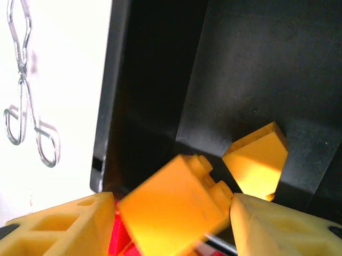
Where along the depth axis is the blurred yellow brick located at <171, 213>, counting from the camera in inches? Round it.

3

